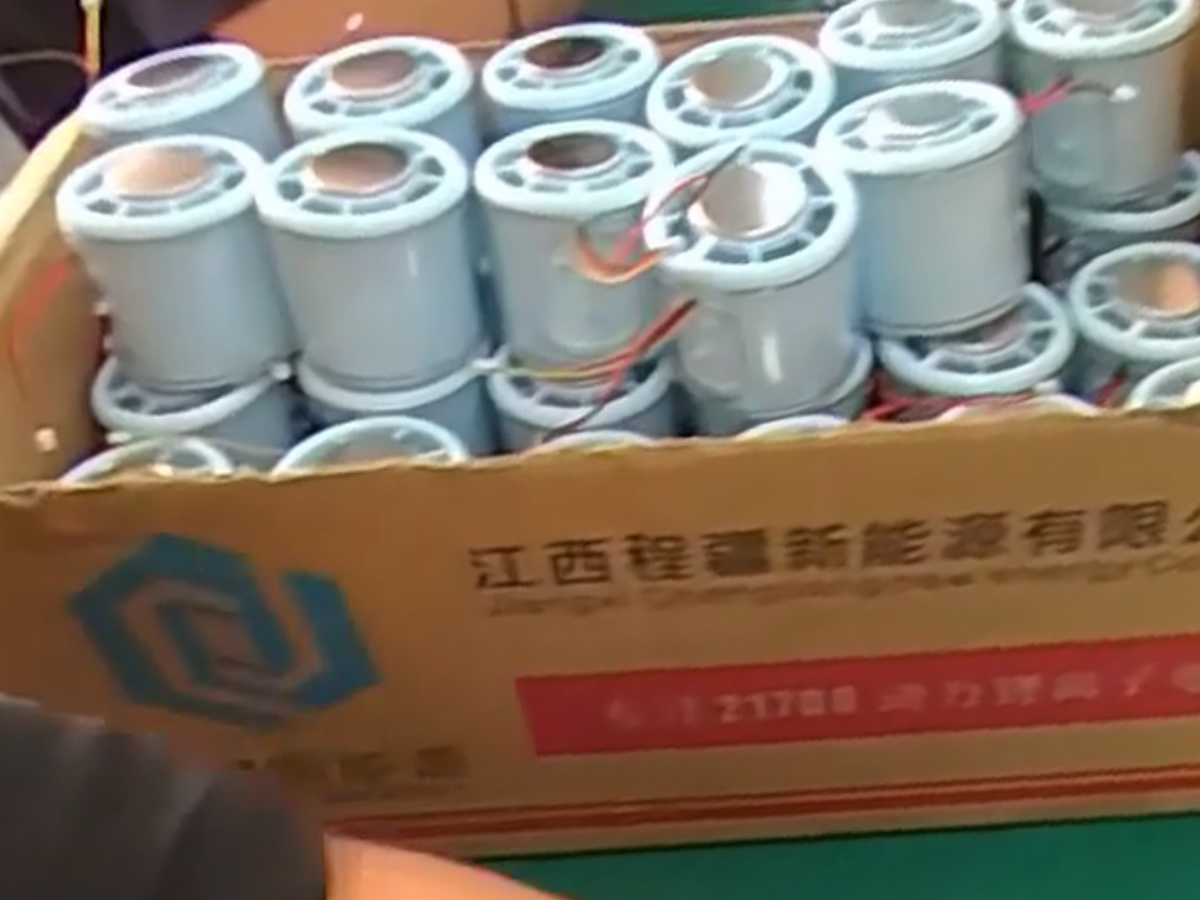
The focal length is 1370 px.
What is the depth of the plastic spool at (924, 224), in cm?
40.5
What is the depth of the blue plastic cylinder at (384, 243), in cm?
40.5
